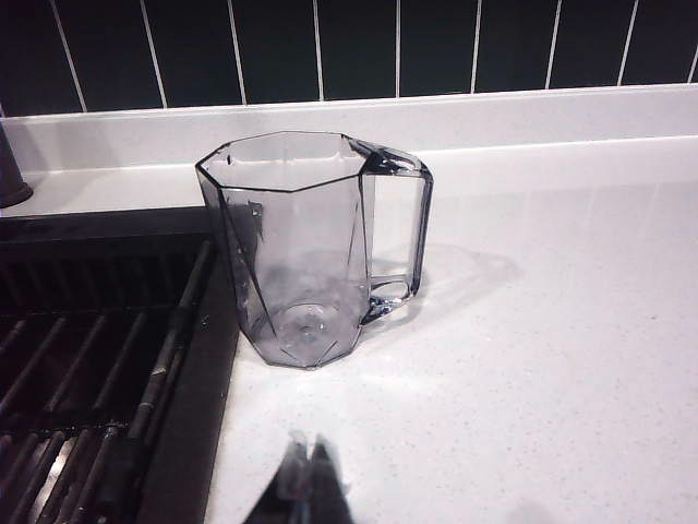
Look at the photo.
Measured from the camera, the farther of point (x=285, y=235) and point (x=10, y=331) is point (x=10, y=331).
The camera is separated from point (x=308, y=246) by 8.4 inches.
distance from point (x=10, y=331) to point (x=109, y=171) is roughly 7.4 inches
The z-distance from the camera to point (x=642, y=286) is 12.1 inches.
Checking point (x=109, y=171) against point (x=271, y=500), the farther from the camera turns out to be point (x=109, y=171).
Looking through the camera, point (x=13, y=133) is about 19.0 inches away.
